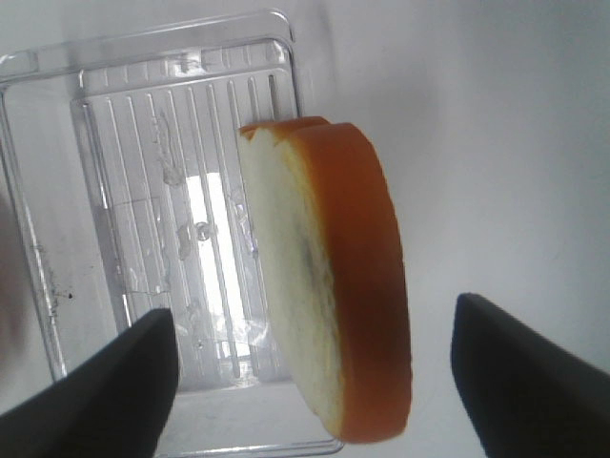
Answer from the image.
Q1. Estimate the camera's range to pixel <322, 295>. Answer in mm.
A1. The depth is 122 millimetres.

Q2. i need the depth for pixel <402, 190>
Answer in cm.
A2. Approximately 24.1 centimetres.

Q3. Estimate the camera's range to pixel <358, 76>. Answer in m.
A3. 0.234 metres from the camera.

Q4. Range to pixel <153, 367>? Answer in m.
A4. I'd say 0.104 metres.

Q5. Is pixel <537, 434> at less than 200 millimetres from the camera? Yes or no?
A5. Yes

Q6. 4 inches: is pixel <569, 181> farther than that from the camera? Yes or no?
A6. Yes

